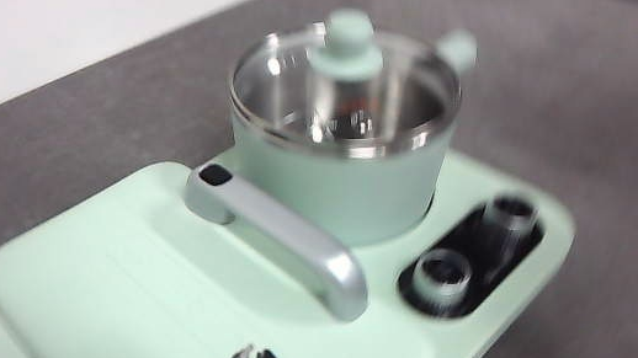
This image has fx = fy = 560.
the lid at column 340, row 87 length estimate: 15.3 cm
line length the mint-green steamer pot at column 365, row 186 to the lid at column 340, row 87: 7.2 cm
